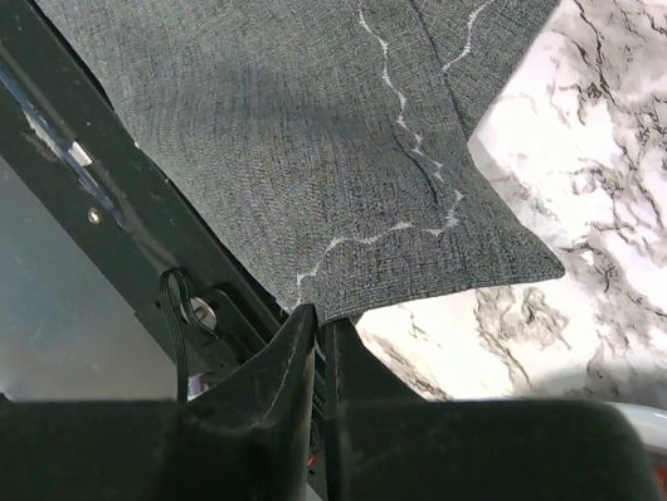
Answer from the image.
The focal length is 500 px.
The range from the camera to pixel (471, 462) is 31 mm.
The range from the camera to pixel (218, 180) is 218 mm.
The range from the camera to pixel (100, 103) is 284 mm.
